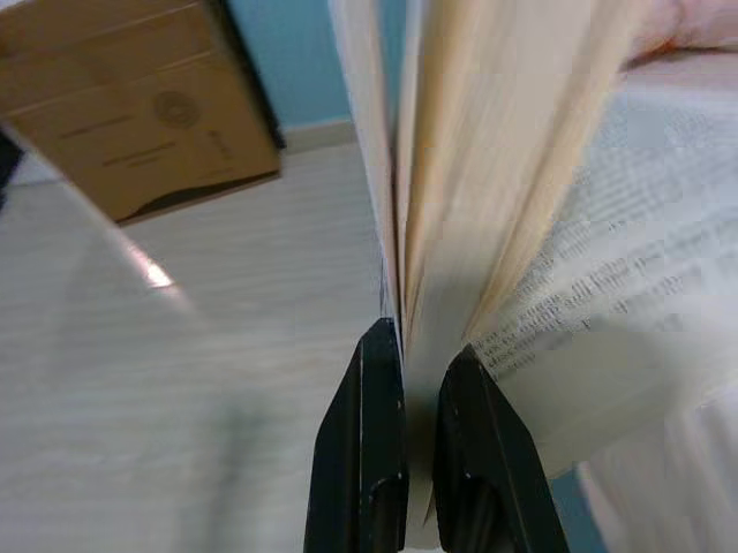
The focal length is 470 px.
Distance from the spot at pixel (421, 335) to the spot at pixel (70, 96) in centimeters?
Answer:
Approx. 101 cm
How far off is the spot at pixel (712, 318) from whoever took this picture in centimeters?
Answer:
Approx. 10 cm
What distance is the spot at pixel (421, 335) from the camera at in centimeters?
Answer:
Approx. 8 cm
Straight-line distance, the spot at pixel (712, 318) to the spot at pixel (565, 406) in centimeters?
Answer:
Approx. 4 cm
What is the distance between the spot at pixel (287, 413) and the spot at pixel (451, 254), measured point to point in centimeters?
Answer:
Approx. 79 cm
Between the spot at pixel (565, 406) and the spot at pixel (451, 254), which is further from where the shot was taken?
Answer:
The spot at pixel (565, 406)
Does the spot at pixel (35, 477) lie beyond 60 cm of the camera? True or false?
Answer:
True
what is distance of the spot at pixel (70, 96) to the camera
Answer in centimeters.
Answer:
Approx. 86 cm
